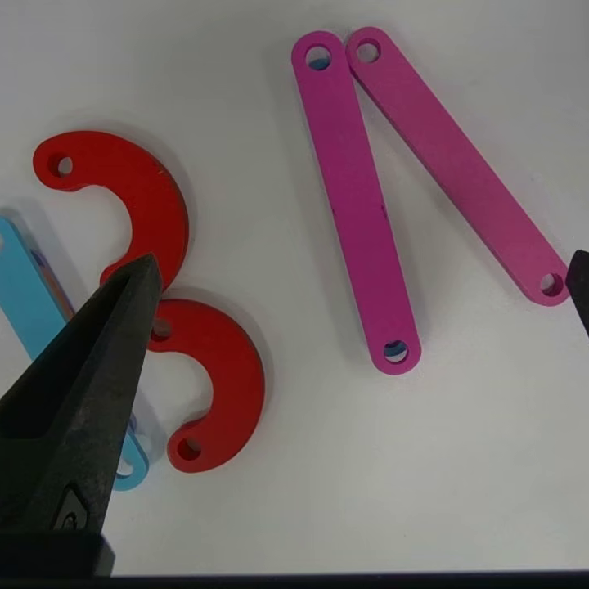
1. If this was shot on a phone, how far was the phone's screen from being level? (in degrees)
9 deg.
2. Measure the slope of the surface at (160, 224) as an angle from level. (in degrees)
1 deg.
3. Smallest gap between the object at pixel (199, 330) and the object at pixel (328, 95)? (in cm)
4.2 centimeters.
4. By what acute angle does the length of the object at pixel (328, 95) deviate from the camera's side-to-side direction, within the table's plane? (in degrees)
74 deg.
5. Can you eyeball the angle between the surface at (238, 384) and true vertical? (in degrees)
89 deg.
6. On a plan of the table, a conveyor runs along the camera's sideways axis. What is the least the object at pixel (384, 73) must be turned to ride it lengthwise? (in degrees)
50 deg.
